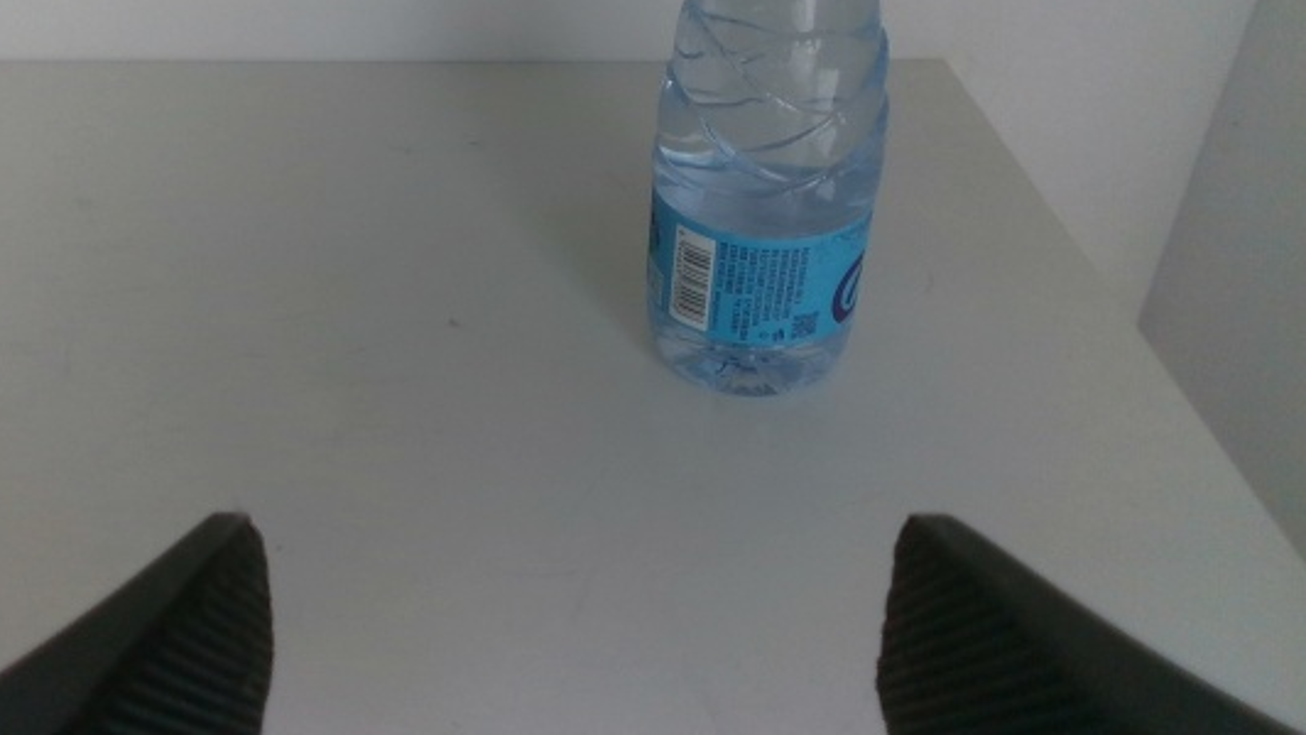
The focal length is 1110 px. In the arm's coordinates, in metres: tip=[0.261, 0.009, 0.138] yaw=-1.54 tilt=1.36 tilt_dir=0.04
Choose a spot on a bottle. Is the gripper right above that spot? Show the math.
Bottle: pixel (770, 138)
Going straight down, the gripper lands: below the picture
Offset right in the picture ≈ 0.059 m
Offset up in the picture ≈ 0.192 m
Picture right, in the arm's axes = (cos(yaw), sin(yaw)) = (cos(-1.54), sin(-1.54)) = (0.031, -1.000)
Picture up, in the arm's axes = (-sin(yaw), cos(yaw)) = (1.000, 0.031)
Move = offset right × picture right + offset up × picture up = 0.059 × (0.031, -1.000) + 0.192 × (1.000, 0.031) = (0.194, -0.053) m
Goal = tip + move = (0.261, 0.009) + (0.194, -0.053) = (0.455, -0.044) m
Distance to move = √(0.194² + (-0.053)²) = 0.201 m
Lined up (within 0.02 m)? 0.201 ≥ 0.02, so no
